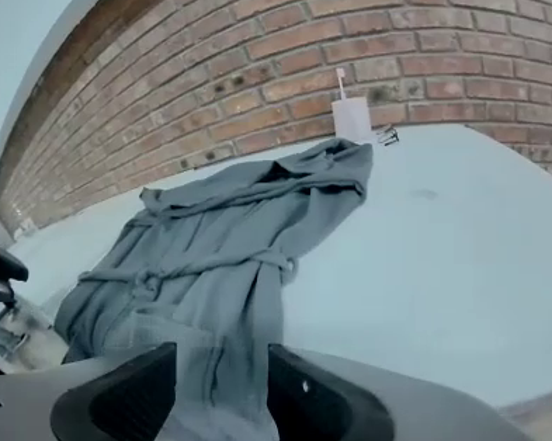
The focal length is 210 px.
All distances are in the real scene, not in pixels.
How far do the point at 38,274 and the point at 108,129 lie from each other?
0.608 m

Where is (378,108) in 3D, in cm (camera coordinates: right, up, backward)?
(27.4, 28.6, -52.7)

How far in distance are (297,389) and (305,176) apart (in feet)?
0.885

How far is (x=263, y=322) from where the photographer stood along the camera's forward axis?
0.480ft

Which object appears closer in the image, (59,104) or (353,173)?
(353,173)

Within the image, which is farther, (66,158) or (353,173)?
(66,158)

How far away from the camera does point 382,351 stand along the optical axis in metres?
0.121

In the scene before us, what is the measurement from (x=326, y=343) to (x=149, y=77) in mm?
797

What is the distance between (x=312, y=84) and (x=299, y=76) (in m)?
0.038

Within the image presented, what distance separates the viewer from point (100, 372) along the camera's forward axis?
0.041 metres

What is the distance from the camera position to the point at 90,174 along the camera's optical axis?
0.768m

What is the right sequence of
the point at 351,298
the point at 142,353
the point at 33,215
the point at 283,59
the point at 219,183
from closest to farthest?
1. the point at 142,353
2. the point at 351,298
3. the point at 219,183
4. the point at 283,59
5. the point at 33,215

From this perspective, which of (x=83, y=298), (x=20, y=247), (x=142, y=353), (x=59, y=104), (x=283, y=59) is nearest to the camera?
(x=142, y=353)

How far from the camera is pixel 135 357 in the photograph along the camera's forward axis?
2.32 inches

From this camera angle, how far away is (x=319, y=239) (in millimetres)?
228

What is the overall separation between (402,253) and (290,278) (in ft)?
0.347

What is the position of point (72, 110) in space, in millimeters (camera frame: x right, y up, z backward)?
(-819, 516, -595)

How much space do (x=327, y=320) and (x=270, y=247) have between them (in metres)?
0.088

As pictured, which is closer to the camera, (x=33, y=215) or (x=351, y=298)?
(x=351, y=298)

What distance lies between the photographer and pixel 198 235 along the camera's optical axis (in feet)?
0.906

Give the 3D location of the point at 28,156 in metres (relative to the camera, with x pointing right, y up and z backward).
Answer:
(-1.488, 0.477, -0.748)

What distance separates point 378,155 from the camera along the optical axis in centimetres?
40.4

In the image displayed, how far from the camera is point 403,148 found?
1.335 feet
